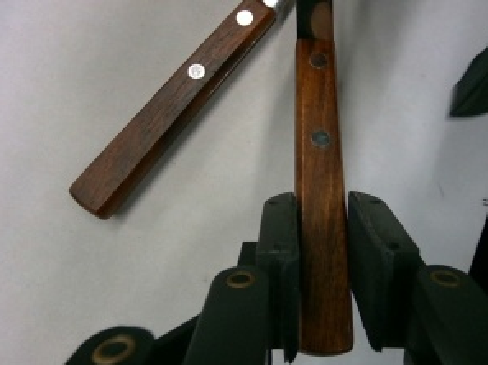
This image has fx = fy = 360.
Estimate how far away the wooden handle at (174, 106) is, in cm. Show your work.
Actual span ≈ 1.4 cm
Edges: (158, 91), (189, 119)
Apparent span = √((189 - 158)² + (119 - 91)²) = 42 px
Depth = focal length × actual span / apparent span = 360 × 1.4 / 42 = 12.0 cm
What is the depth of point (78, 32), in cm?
14.0
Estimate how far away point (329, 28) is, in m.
0.111
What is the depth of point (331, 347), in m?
0.081
